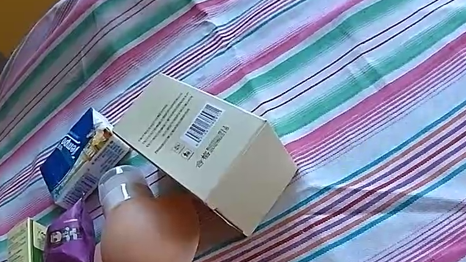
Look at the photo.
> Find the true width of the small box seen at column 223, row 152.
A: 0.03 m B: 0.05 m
B
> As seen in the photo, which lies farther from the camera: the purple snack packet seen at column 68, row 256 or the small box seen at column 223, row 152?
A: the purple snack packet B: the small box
A
